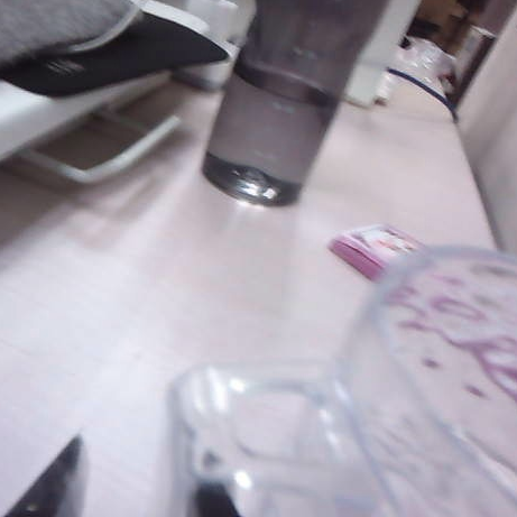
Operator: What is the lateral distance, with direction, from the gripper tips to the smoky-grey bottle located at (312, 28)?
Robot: 7.4 cm to the right
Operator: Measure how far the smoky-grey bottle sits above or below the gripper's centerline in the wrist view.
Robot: 5.1 cm up
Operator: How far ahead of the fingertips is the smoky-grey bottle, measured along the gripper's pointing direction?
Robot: 22.2 cm
